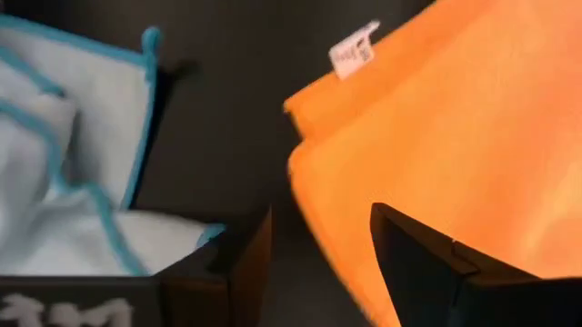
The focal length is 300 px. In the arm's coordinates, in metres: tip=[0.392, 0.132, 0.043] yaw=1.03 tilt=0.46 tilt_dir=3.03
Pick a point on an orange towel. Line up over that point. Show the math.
Orange towel: at (443, 134)
Where the gripper would land: (328, 206)
Offset right in the picture ≈ 0.054 m
Offset up in the picture ≈ 0.035 m
Picture right, in the arm's axes = (cos(yaw), sin(yaw)) = (cos(1.03), sin(1.03)) = (0.515, 0.857)
Picture up, in the arm's axes = (-sin(yaw), cos(yaw)) = (-0.857, 0.515)
Move = offset right · picture right + offset up · picture up = 0.054 · (0.515, 0.857) + 0.035 · (-0.857, 0.515) = (-0.002, 0.064) m
Target = tip + move = (0.392, 0.132) + (-0.002, 0.064) = (0.390, 0.196) m
Length of the move = √((-0.002)² + 0.064²) = 0.064 m
Already lined up (within 0.02 m)? 0.064 ≥ 0.02, so no
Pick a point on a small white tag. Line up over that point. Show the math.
Small white tag: at (352, 51)
Where the gripper would land: (328, 206)
Offset right in the picture ≈ 0.012 m
Offset up in the picture ≈ 0.076 m
Picture right, in the arm's axes = (cos(yaw), sin(yaw)) = (cos(1.03), sin(1.03)) = (0.515, 0.857)
Picture up, in the arm's axes = (-sin(yaw), cos(yaw)) = (-0.857, 0.515)
Move = offset right · picture right + offset up · picture up = 0.012 · (0.515, 0.857) + 0.076 · (-0.857, 0.515) = (-0.059, 0.049) m
Target = tip + move = (0.392, 0.132) + (-0.059, 0.049) = (0.333, 0.181) m
Length of the move = √((-0.059)² + 0.049²) = 0.077 m
Already lined up (within 0.02 m)? 0.077 ≥ 0.02, so no
